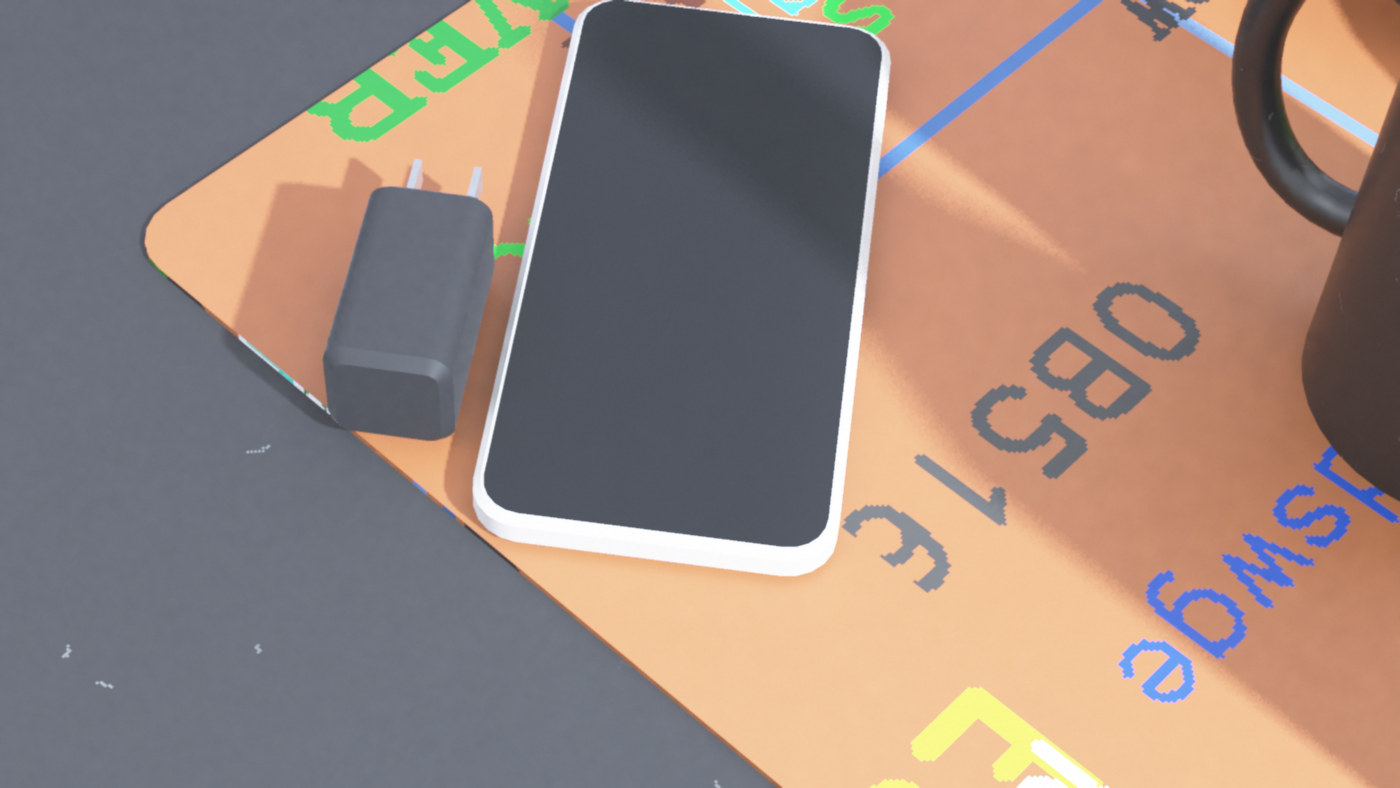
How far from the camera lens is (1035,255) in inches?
21.70

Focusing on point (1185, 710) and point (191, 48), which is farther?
point (191, 48)

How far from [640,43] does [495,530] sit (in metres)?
0.13

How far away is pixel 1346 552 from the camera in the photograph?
0.51 metres

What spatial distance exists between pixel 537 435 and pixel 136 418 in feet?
0.27

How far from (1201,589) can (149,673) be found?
7.91 inches

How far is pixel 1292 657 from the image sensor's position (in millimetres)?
491

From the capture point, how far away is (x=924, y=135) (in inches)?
22.51

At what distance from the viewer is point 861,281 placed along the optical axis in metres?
0.54

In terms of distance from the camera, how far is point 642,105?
0.56m

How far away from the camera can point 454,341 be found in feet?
1.64

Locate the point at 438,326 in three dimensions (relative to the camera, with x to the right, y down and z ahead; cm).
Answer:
(-5.1, -1.3, 49.9)

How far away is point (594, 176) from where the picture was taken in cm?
54.9

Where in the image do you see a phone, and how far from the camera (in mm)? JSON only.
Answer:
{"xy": [691, 292], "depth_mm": 530}

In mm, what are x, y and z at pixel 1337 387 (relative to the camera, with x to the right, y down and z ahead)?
(127, -1, 514)

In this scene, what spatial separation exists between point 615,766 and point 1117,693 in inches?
3.75

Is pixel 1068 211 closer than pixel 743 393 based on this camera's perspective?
No

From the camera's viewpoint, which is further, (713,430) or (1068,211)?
(1068,211)
